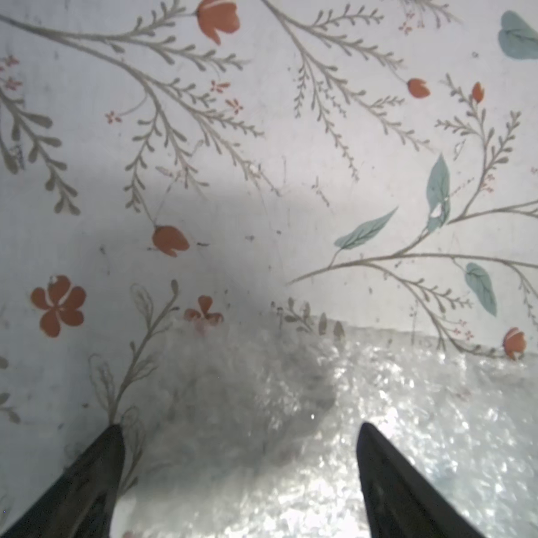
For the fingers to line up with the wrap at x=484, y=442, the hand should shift 10 centimetres to the right.
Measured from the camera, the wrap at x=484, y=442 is 12 centimetres away.
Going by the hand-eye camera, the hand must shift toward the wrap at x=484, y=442 down.
